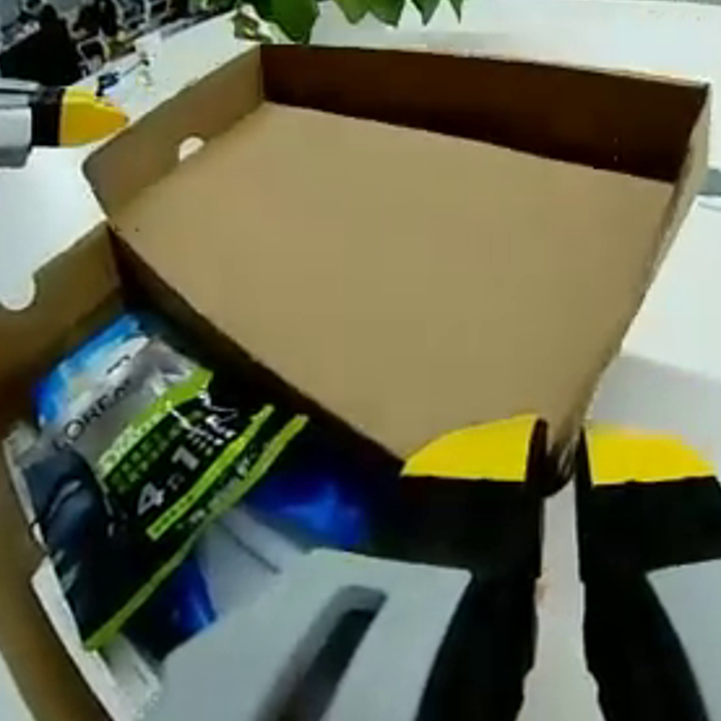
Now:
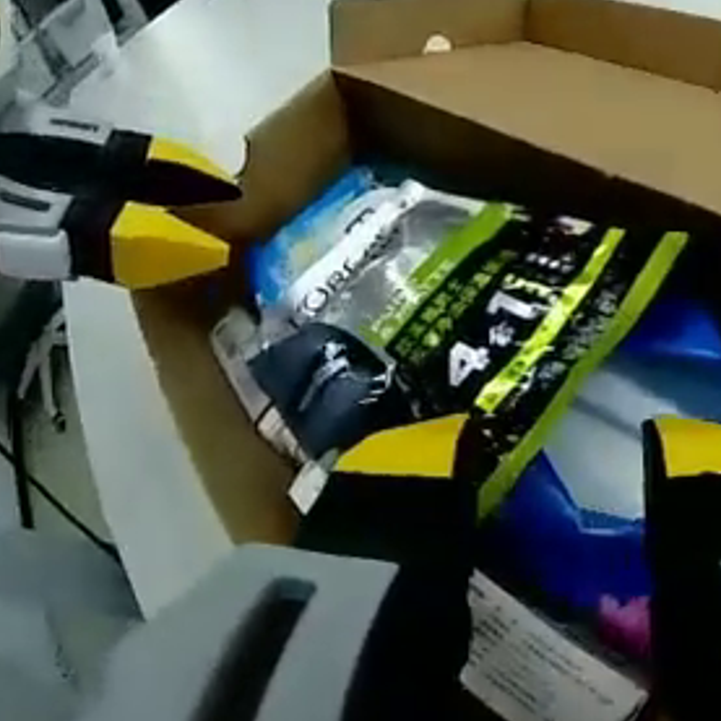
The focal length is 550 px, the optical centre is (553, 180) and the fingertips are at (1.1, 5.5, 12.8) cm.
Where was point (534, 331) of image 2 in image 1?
[196, 482]
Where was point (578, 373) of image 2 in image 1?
[210, 521]
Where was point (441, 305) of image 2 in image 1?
[144, 451]
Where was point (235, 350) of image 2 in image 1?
[17, 461]
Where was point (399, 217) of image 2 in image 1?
[143, 367]
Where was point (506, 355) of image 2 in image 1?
[174, 497]
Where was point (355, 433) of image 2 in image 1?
[75, 542]
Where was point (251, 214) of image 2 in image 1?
[38, 344]
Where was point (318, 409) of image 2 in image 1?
[57, 520]
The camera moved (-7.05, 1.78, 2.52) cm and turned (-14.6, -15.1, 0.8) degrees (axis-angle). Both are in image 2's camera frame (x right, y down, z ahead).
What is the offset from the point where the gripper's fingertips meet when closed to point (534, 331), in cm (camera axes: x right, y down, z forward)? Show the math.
In image 1: (196, 482)
Lens distortion: too large to triangulate
Estimated depth ≈ 15.4 cm
Right of the camera ≈ -0.5 cm
Down from the camera ≈ 4.4 cm
Offset = (right, down, depth) - fingertips = (-0.5, 4.4, 15.4) - (1.1, 5.5, 12.8) = (-1.6, -1.1, 2.6) cm
Is that point where the fingertips would close? no
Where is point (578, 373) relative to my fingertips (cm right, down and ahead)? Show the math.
In image 1: (210, 521)
Lens distortion: too large to triangulate
Estimated depth ≈ 13.7 cm
Right of the camera ≈ 0.7 cm
Down from the camera ≈ 5.0 cm
Offset = (right, down, depth) - fingertips = (0.7, 5.0, 13.7) - (1.1, 5.5, 12.8) = (-0.4, -0.5, 0.9) cm
Is that point where the fingertips would close? maybe
